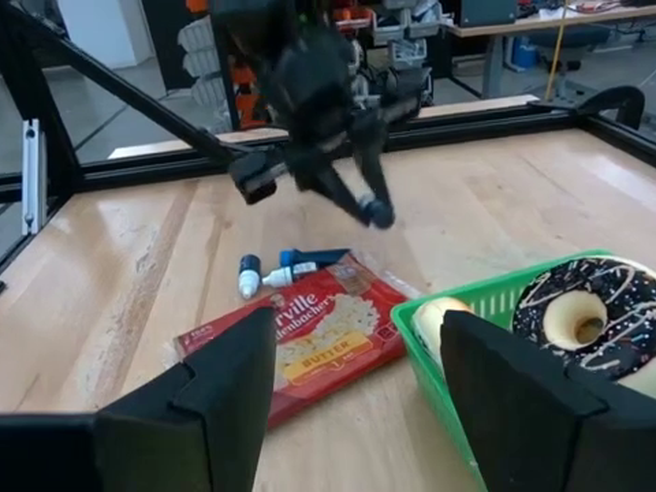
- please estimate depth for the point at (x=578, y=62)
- 356.9 cm
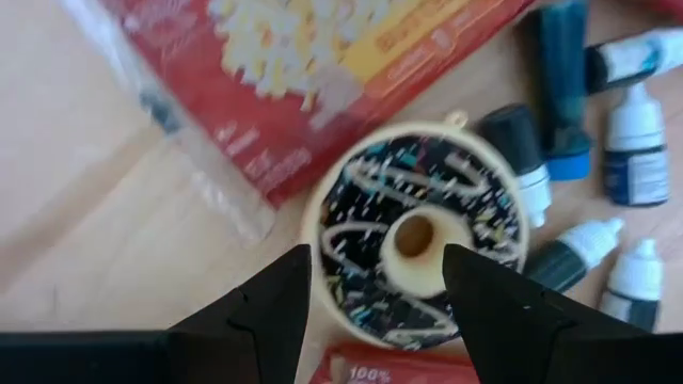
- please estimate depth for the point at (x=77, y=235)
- 12.8 cm
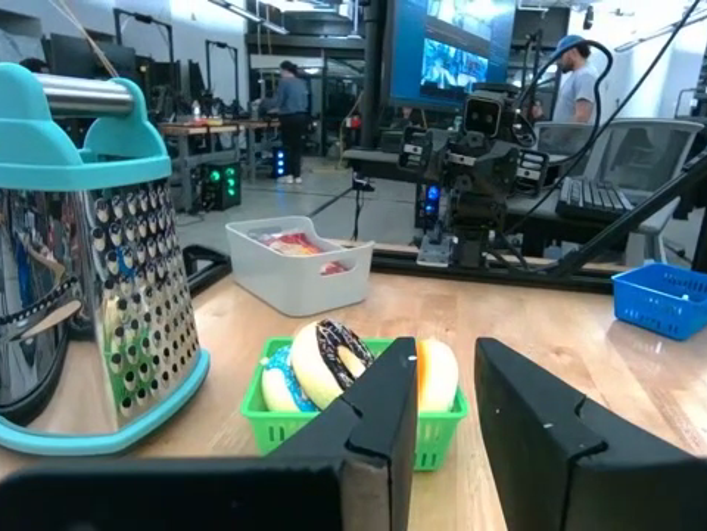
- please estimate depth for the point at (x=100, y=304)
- 32.5 cm
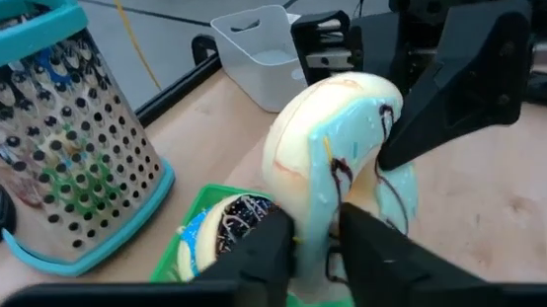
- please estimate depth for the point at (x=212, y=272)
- 6.1 cm
